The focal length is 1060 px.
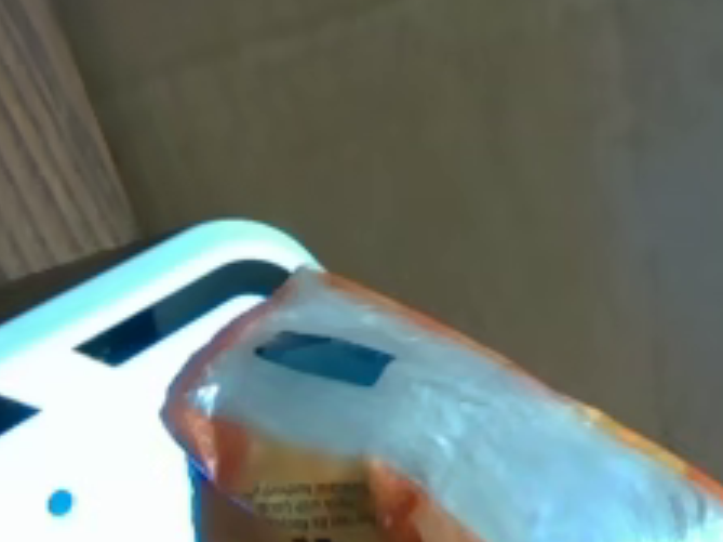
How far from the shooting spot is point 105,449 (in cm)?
17.1

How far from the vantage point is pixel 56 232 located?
0.270 m

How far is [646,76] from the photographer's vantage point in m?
0.231

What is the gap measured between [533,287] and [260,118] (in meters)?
0.084

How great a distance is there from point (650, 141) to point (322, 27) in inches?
3.41

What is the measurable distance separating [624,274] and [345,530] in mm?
167

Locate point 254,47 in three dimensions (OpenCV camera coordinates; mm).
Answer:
(-25, -56, 279)

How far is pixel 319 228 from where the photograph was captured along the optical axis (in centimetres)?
28.5

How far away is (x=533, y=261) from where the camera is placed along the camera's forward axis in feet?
0.841

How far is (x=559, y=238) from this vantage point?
0.251m

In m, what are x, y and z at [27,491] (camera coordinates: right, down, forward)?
(-0.048, 0.033, 0.164)

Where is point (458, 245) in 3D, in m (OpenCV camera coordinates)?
(0.025, -0.006, 0.265)

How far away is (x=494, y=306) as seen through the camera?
0.868 feet

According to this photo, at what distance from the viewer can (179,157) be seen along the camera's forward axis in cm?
29.8

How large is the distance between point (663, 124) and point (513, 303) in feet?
0.193

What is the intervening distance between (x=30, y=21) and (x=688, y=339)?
178 millimetres

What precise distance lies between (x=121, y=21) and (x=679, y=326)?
0.544 ft

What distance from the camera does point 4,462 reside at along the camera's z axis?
162mm
